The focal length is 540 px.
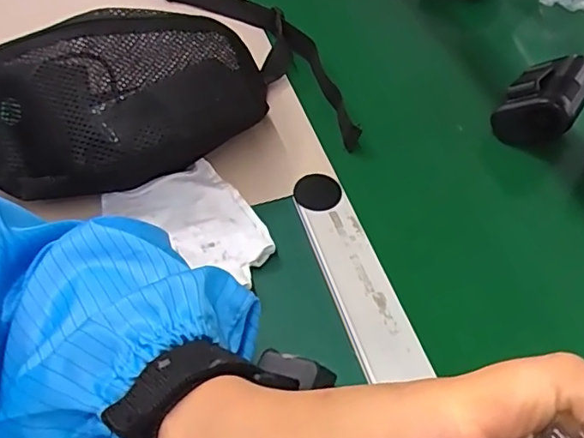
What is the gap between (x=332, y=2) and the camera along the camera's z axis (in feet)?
3.26

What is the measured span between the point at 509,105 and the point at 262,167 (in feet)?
0.72

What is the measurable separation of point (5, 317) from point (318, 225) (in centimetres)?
22.5

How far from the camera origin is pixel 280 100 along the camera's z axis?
50.7cm

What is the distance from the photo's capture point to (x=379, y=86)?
1098 millimetres

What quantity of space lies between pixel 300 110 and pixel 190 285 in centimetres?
31.0

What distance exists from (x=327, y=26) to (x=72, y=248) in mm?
871

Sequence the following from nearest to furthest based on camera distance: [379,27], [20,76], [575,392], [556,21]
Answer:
[575,392], [20,76], [556,21], [379,27]

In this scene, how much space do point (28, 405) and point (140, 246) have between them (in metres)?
0.09

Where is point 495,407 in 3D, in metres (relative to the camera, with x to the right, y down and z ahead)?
(0.050, 0.046, 0.137)

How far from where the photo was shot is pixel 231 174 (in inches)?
18.42

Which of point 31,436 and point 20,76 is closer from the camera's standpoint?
point 31,436

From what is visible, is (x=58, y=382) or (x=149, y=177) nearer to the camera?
(x=58, y=382)

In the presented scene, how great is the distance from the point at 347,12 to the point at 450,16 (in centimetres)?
34.1

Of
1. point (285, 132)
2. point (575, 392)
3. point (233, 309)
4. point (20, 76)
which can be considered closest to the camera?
point (575, 392)

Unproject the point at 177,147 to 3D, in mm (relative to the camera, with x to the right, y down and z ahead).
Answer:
(-84, -53, 394)

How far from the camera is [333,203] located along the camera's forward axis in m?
0.43

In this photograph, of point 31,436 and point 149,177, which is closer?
point 31,436

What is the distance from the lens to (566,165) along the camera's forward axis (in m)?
0.50

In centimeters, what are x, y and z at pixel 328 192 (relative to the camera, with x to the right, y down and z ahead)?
(3.0, -2.3, 43.8)

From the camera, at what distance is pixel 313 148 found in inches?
18.32

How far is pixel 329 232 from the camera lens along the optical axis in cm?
40.9

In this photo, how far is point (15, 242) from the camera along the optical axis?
0.27 metres
